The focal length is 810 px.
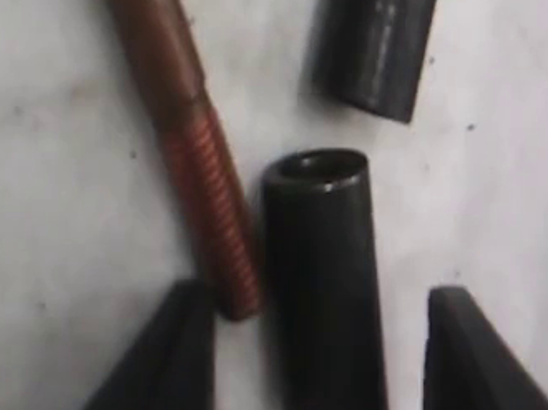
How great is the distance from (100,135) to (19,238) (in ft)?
0.06

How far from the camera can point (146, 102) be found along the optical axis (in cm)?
10.9

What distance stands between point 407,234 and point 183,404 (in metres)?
0.06

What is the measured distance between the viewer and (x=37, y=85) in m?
0.11

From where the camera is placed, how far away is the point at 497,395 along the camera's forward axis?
0.316 feet

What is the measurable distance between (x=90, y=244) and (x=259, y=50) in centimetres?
3.6

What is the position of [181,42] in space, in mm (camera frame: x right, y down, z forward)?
(-12, -21, 106)

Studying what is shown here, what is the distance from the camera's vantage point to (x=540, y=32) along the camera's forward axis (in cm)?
14.4

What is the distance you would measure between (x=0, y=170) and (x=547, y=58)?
0.09m

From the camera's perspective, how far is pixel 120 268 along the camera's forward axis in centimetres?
12.1

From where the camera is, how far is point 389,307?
0.477 feet

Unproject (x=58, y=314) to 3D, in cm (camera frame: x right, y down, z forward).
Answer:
(-2.9, 1.5, 11.9)

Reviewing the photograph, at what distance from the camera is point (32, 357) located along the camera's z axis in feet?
0.39

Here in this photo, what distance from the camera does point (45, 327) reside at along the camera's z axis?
0.12m

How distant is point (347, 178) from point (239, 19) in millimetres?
27

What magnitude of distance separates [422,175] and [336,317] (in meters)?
0.03

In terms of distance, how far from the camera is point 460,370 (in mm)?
103

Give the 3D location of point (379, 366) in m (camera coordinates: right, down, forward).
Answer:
(0.015, 0.023, 0.126)

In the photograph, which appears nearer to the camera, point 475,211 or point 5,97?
point 5,97
